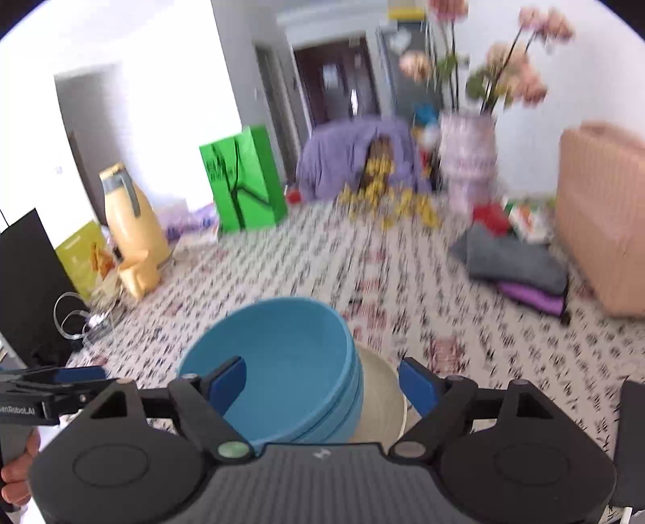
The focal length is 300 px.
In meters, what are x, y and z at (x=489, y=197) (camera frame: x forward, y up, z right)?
(0.593, 0.216, 0.382)

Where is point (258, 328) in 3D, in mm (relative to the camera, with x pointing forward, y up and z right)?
(279, -35, -62)

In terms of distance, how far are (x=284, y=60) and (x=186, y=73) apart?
6.530ft

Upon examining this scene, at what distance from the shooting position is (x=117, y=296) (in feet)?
2.180

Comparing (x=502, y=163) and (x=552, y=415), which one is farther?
(x=502, y=163)

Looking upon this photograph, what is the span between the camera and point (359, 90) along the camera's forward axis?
402.2 cm

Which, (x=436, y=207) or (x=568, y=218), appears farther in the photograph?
(x=436, y=207)

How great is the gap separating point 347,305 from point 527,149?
100.3 cm

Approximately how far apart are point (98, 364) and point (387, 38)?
3.358m

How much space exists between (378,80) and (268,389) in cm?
499.2

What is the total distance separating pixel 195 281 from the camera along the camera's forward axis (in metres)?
0.627

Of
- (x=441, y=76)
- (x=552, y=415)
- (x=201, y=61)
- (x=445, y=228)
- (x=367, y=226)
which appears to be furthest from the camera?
(x=201, y=61)

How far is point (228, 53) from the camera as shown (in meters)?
2.229

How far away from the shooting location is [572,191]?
0.373 metres

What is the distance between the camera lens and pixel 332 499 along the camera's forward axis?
4.3 centimetres

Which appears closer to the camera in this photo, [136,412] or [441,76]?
[136,412]

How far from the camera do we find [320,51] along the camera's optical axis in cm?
369.9

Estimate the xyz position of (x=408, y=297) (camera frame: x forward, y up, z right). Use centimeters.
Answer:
(44.5, -0.9, 12.9)

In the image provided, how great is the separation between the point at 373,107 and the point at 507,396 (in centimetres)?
509.6

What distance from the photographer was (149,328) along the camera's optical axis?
0.516 m

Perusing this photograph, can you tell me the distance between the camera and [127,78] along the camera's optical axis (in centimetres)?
230.3

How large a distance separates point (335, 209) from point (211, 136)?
2.675 m

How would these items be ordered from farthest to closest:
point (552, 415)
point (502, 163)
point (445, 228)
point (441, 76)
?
point (502, 163), point (445, 228), point (441, 76), point (552, 415)
